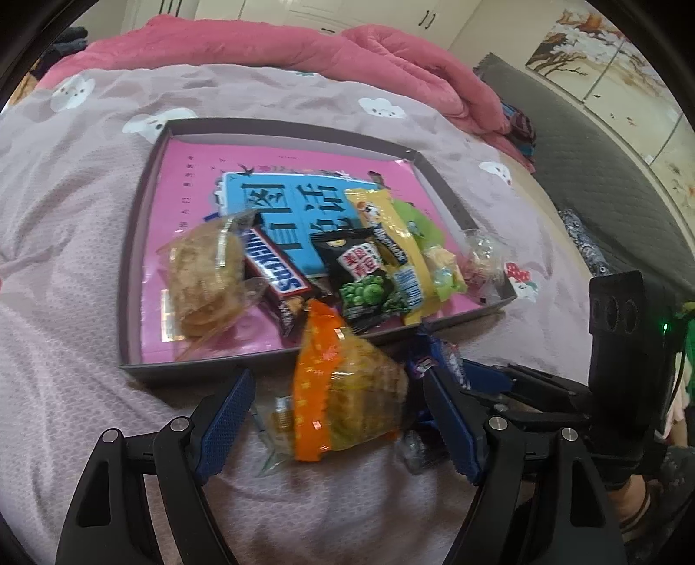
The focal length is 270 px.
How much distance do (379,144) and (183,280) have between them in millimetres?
277

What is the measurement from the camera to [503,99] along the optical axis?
1.142 m

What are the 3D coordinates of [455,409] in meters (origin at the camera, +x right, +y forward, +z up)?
(0.040, 0.082, -0.039)

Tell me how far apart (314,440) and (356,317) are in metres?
0.077

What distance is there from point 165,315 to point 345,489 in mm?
136

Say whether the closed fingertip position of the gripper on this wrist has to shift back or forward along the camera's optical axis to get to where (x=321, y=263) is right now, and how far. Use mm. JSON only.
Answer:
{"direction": "forward", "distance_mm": 57}

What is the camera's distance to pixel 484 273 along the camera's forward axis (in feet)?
0.714

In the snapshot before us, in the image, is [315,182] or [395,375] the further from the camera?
[315,182]

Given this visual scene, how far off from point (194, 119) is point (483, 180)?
0.441m

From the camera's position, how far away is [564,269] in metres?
0.383

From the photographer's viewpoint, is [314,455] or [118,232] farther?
[118,232]

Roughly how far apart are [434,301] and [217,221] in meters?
0.150

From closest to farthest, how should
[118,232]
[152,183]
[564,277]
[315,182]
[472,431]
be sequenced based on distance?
[472,431] < [118,232] < [152,183] < [315,182] < [564,277]

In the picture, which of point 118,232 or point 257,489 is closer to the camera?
point 257,489

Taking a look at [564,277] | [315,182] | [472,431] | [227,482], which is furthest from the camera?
[564,277]

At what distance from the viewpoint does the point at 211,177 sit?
190 millimetres

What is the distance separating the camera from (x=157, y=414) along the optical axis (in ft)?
0.304

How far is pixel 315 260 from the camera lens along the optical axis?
188mm

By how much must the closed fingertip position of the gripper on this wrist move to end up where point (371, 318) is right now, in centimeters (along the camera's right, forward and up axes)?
(1.8, 3.1, 2.2)

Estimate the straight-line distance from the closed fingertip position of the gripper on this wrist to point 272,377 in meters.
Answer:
0.039

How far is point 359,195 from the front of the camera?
0.661 ft

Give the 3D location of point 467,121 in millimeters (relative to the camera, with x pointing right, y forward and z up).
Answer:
(509, 827, 711)

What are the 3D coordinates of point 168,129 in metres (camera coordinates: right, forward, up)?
(-0.160, 0.172, 0.155)

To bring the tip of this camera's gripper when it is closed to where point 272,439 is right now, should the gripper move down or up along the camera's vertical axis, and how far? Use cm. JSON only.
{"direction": "down", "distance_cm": 3.5}

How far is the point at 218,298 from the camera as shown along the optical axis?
11.9cm

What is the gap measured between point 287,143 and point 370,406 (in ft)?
0.851

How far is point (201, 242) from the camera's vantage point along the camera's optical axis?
0.119 metres
